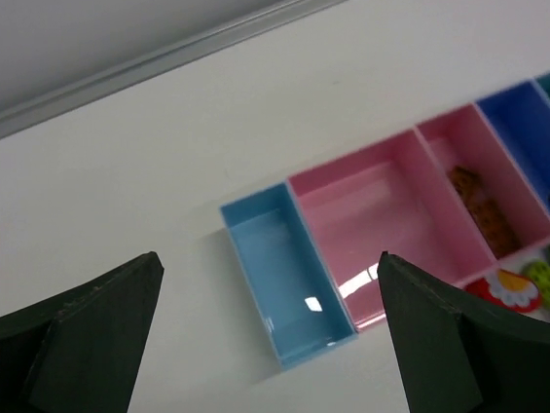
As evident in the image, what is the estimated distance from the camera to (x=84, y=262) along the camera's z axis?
0.444 metres

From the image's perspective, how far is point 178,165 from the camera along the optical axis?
48.1cm

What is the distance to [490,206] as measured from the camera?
0.432 m

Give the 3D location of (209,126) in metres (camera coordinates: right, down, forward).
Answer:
(-0.084, -0.104, 0.498)

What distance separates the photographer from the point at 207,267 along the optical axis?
0.435 m

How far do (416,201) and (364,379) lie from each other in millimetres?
209

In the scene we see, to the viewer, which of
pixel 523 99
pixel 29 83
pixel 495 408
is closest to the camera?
pixel 495 408

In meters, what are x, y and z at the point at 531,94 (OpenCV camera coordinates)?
(0.289, -0.126, 0.421)

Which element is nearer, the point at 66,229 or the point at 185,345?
the point at 185,345

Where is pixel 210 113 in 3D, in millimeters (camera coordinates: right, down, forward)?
(-84, -122, 505)

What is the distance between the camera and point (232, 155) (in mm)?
482

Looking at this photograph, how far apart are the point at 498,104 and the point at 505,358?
18.47 inches

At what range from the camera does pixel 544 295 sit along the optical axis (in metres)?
0.389

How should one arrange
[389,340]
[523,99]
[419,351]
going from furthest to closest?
[523,99]
[389,340]
[419,351]

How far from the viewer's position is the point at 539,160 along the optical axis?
44.3 cm

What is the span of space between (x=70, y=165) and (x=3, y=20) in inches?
6.97

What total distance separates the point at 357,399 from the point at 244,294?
0.160m

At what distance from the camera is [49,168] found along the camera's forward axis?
48.8cm

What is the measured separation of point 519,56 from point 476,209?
0.812 feet

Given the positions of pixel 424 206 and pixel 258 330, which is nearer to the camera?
pixel 258 330

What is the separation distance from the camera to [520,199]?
39.2 cm

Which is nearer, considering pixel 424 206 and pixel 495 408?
pixel 495 408

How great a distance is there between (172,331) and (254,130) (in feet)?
0.857
